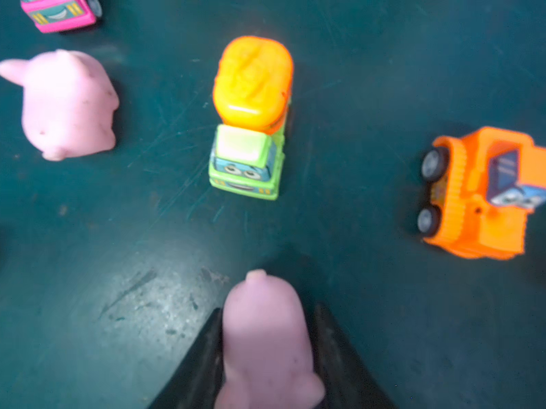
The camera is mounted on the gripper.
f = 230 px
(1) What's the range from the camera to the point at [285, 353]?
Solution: It's roughly 0.078 m from the lens.
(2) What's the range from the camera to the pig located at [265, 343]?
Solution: It's roughly 0.079 m from the lens.
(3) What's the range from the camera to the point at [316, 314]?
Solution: It's roughly 0.095 m from the lens.
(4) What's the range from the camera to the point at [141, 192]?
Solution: It's roughly 0.106 m from the lens.
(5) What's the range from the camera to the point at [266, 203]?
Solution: It's roughly 0.105 m from the lens.
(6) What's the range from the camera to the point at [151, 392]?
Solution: It's roughly 0.100 m from the lens.
